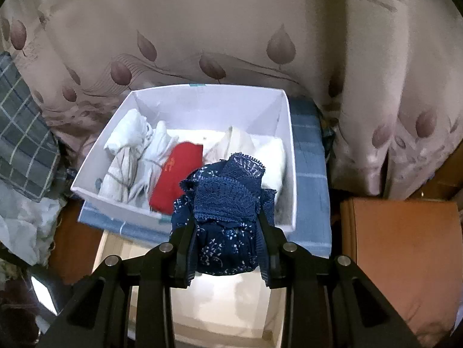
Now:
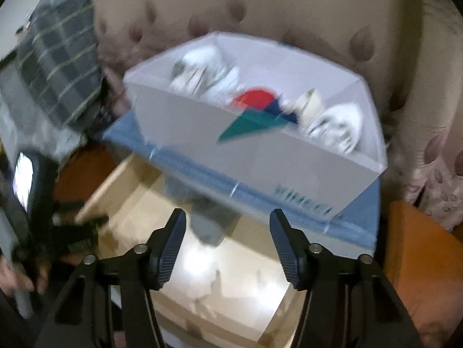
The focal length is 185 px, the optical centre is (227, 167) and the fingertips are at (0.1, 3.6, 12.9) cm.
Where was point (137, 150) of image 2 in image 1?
[108, 228]
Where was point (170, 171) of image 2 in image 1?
[138, 240]
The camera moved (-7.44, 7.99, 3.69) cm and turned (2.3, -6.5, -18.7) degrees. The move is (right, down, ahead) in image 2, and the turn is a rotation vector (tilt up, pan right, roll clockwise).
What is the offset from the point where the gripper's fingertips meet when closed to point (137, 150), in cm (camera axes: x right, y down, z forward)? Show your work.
Match in image 1: (108, 228)
Lens distortion: too large to triangulate
Estimated depth ~ 26.3 cm
Right of the camera ~ -14.0 cm
Down from the camera ~ -2.6 cm
From the fingertips = (right, down, depth) - fingertips = (-14.0, -2.6, 26.3) - (0.1, 3.6, 12.9) = (-14.1, -6.2, 13.4) cm
Would closing now pinch that exact spot? no
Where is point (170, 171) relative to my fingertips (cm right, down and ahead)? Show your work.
Match in image 1: (138, 240)
Lens distortion: too large to triangulate
Estimated depth ~ 25.0 cm
Right of the camera ~ -8.0 cm
Down from the camera ~ 0.6 cm
From the fingertips = (right, down, depth) - fingertips = (-8.0, 0.6, 25.0) - (0.1, 3.6, 12.9) = (-8.1, -3.0, 12.1) cm
Would closing now pinch that exact spot? no
